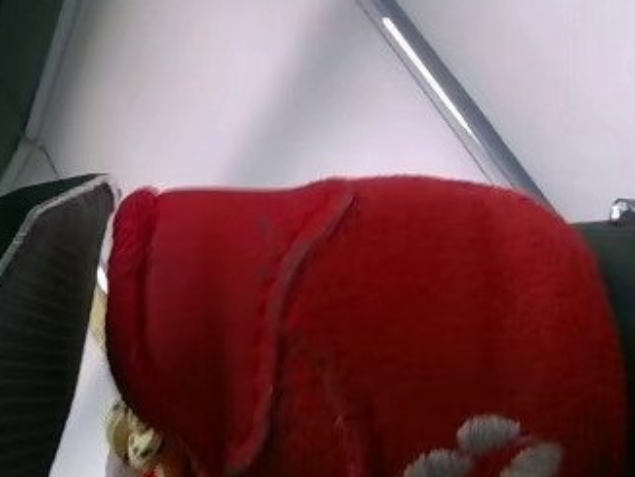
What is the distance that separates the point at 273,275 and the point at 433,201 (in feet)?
0.074

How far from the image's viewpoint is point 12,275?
74 mm

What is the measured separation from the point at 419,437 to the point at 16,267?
0.144ft

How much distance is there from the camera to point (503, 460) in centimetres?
7.9

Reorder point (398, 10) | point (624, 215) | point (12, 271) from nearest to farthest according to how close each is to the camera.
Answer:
point (12, 271) < point (624, 215) < point (398, 10)

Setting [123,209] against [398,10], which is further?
[398,10]

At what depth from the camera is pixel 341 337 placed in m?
0.082

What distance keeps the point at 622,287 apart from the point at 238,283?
0.144ft

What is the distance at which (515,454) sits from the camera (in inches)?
3.12

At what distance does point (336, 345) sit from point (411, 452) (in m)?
0.013

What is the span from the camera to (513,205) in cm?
9.6

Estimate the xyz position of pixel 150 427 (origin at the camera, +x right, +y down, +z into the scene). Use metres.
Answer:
(-0.018, 0.020, 0.084)

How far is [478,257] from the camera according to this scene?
0.288 ft

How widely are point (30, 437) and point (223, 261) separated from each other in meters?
0.027

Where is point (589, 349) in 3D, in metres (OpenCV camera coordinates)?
(0.029, 0.012, 0.083)

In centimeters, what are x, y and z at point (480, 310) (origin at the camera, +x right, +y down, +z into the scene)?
(1.8, 0.8, 8.4)

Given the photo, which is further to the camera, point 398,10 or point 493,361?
point 398,10

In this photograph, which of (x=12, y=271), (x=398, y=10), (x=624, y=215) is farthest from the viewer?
(x=398, y=10)

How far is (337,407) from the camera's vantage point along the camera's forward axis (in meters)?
0.081

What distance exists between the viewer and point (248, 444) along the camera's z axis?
0.265ft

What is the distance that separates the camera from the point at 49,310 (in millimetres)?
83
